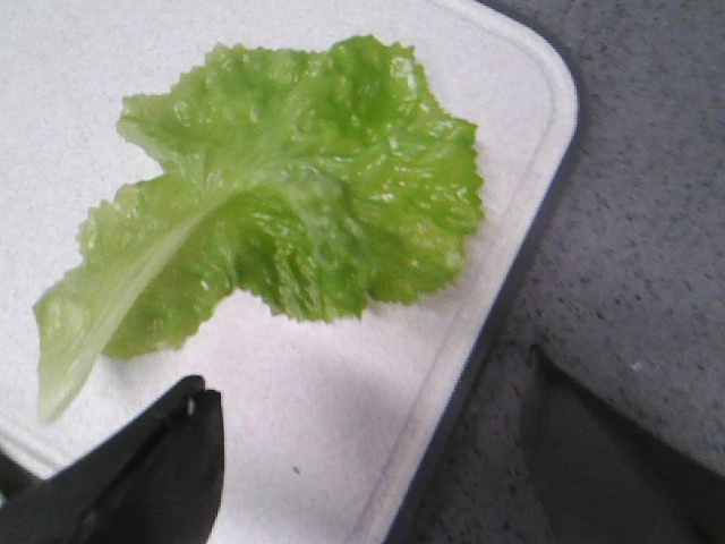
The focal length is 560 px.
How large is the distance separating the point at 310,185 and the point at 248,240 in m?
0.031

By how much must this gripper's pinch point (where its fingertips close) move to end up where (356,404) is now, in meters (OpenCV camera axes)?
(-0.004, 0.019, 0.081)

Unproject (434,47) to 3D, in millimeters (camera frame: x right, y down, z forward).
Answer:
(32, -90, 237)

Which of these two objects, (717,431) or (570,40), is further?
(570,40)

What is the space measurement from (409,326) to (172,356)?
0.086m

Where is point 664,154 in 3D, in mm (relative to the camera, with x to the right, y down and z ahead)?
(130, -44, 239)

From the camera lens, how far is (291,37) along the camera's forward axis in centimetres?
23.5

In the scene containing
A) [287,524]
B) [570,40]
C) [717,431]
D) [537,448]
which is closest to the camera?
[537,448]

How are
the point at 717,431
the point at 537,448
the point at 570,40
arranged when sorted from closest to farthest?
the point at 537,448 < the point at 717,431 < the point at 570,40

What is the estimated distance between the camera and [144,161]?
21.6cm

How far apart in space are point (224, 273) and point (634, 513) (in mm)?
156

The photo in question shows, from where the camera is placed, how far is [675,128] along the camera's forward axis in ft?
0.796

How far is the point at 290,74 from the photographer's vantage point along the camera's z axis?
0.709ft

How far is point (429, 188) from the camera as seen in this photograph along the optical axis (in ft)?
0.637

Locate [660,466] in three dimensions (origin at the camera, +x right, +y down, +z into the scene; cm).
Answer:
(4.1, 2.8, 7.6)

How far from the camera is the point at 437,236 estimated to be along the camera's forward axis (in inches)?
7.51

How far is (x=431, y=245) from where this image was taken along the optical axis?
18.9cm

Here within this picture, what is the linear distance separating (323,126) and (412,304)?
0.240ft

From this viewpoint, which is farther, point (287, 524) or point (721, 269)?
point (721, 269)

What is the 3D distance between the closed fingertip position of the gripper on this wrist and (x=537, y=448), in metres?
0.033

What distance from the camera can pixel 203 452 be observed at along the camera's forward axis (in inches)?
4.10

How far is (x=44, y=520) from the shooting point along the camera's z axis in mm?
67

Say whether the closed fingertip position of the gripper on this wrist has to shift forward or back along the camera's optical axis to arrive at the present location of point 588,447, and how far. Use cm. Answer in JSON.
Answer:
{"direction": "back", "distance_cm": 3.0}

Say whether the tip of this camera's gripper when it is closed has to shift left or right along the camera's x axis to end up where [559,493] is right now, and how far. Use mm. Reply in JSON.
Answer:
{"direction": "right", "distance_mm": 32}

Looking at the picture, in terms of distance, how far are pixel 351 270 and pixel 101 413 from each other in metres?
0.098

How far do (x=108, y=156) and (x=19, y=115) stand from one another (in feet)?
0.124

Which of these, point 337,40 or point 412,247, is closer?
point 412,247
